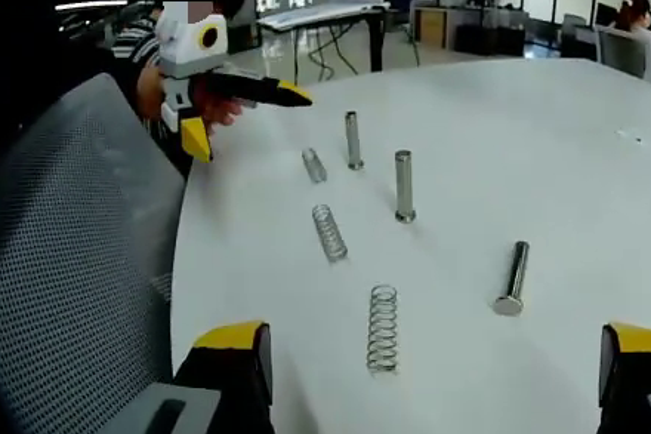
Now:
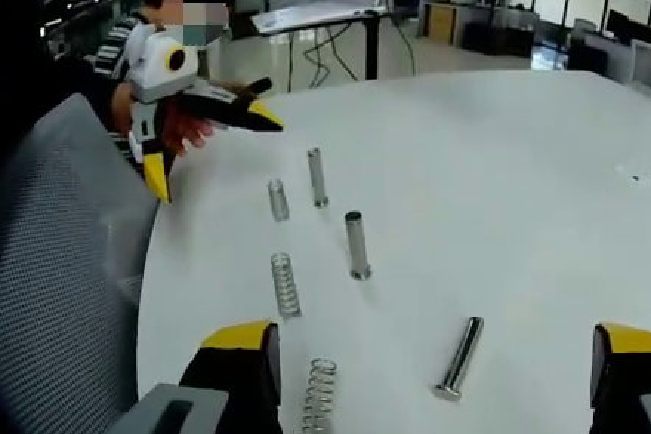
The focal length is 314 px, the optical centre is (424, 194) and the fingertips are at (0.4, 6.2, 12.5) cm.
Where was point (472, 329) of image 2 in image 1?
[519, 251]
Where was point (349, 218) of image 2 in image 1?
[399, 155]
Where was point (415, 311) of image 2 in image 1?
[461, 243]
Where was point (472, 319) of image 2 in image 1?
[519, 243]
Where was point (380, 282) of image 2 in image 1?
[424, 222]
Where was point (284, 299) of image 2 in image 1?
[330, 245]
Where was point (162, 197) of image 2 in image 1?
[201, 159]
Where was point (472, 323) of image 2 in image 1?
[519, 246]
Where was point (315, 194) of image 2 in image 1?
[350, 158]
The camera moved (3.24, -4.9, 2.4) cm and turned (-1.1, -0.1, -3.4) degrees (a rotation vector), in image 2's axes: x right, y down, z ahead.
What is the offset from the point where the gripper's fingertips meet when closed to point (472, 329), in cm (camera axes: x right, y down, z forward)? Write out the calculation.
Match in image 1: (519, 251)
Lens distortion: too large to triangulate
Estimated depth: about 19.2 cm
Right of the camera: about 3.1 cm
Down from the camera: about 8.9 cm
Offset = (right, down, depth) - fingertips = (3.1, 8.9, 19.2) - (0.4, 6.2, 12.5) = (2.7, 2.7, 6.7) cm
Between the fingers? no
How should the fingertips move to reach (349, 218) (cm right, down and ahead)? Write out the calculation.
Match in image 1: (399, 155)
Lens distortion: small
Without the rotation = (399, 155) rotated by (1.1, 0.1, 3.4) degrees = (402, 147)
Shift in y = 147 - 218 = -71 px
Pixels from centre = 147 - 194 = -47 px
Depth = (focal length * move down - pixels from centre * move ahead) / shift = (314 * (-4.9) - (-47) * 2.4) / (-71) = (-1538.6 - (-112.8)) / (-71) = -1425.8 / (-71) = 20.1 cm
Right of the camera = (x - centre x) * depth / focal length = (349 - 424) * 20.1 / 314 = -4.8 cm
Down from the camera = (y - centre y) * depth / focal length = (218 - 194) * 20.1 / 314 = 1.5 cm
Offset = (right, down, depth) - fingertips = (-4.8, 1.5, 20.1) - (0.4, 6.2, 12.5) = (-5.2, -4.7, 7.6) cm
Between the fingers? no
